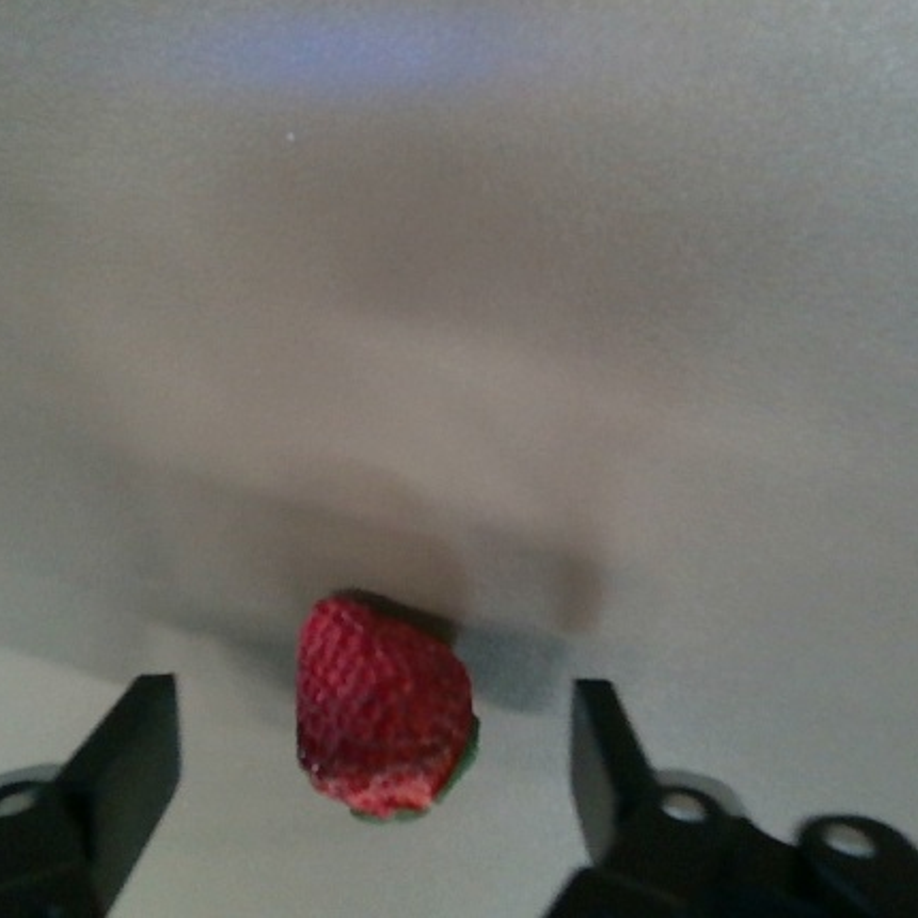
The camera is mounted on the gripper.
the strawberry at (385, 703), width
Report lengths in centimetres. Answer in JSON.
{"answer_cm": 3.1}

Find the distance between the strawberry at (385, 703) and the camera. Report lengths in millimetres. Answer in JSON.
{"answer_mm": 140}

